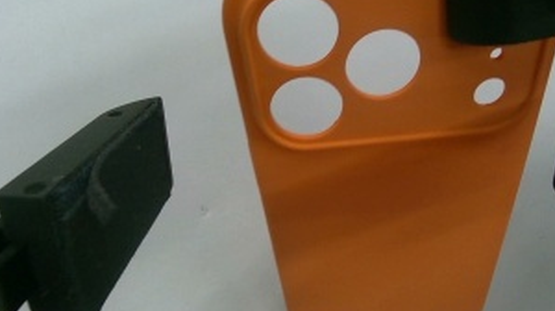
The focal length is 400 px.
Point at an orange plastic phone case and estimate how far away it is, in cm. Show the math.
Position in the image: (389, 187)
Endpoints: (250, 145), (535, 119)
Size in the image = √((535 - 250)² + (145 - 119)²) = 286 px
Real size ≈ 6.8 cm
Depth = focal length · real size / size in the image = 400 · 6.8 / 286 = 9.5 cm
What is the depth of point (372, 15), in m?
0.08
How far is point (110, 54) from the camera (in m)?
0.24
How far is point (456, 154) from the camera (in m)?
0.10
